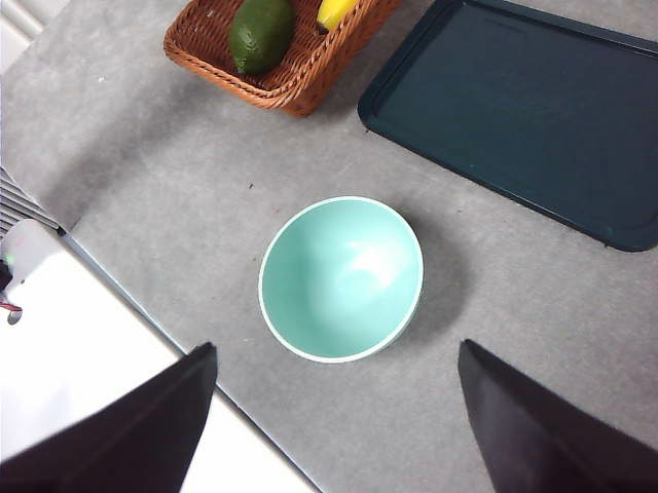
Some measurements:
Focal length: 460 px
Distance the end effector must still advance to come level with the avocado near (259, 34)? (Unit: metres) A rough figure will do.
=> 0.38 metres.
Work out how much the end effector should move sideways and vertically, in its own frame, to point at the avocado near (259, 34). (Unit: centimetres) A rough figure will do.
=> Left by 7 centimetres, up by 10 centimetres.
